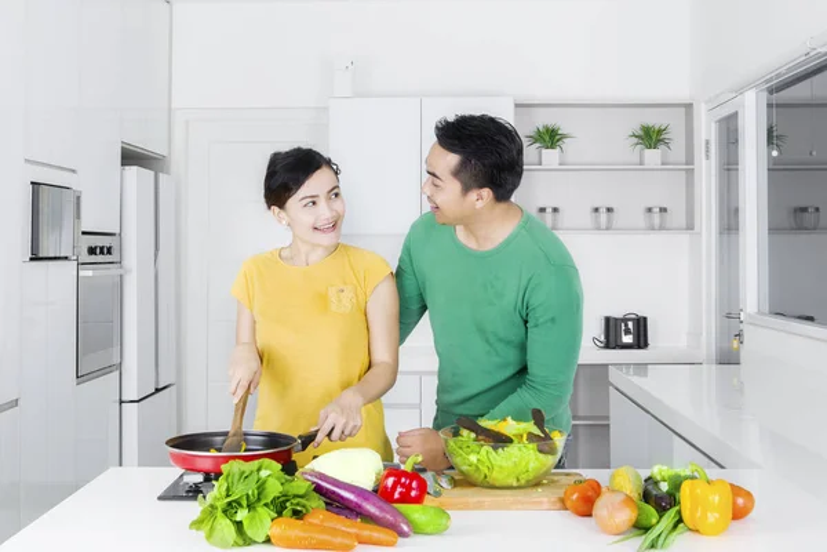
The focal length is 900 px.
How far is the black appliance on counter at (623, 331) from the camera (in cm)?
485.5
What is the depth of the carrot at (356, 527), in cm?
149.7
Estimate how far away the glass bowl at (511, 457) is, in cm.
175.4
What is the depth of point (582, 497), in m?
1.668
